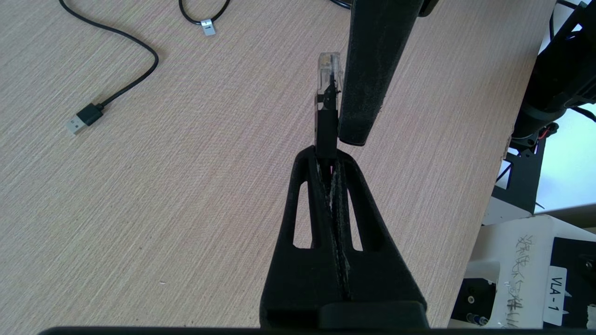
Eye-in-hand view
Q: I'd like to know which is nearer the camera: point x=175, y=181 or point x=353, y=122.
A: point x=353, y=122
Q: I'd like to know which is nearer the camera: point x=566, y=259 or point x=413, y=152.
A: point x=566, y=259
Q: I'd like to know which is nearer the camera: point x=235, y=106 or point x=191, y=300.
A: point x=191, y=300
